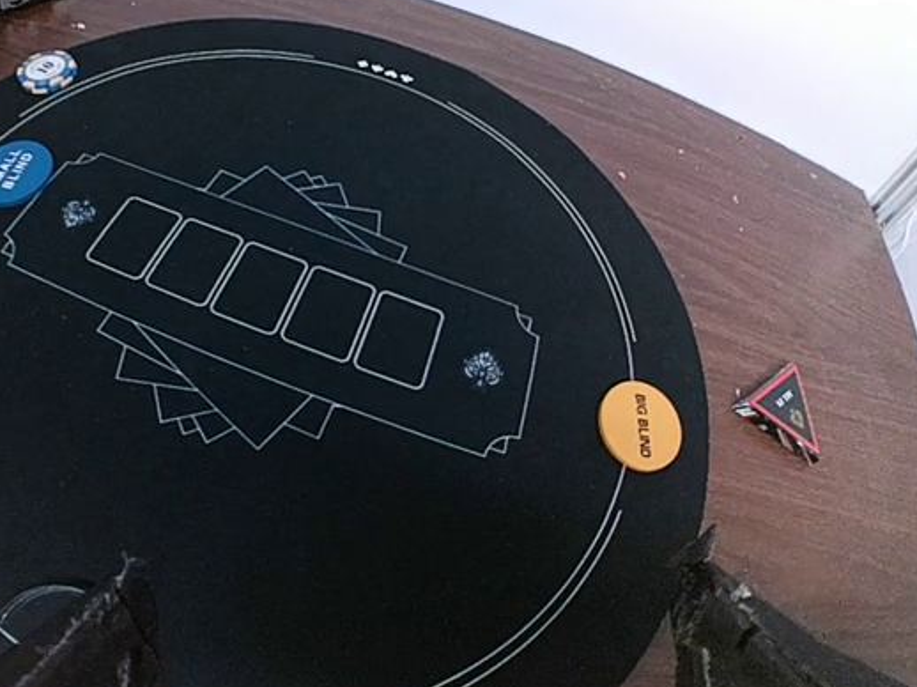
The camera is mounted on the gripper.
In gripper coordinates, the offset from the fingertips to the blue chip near (16,169) is 21.8 centimeters left, 3.3 centimeters up and 22.0 centimeters forward.
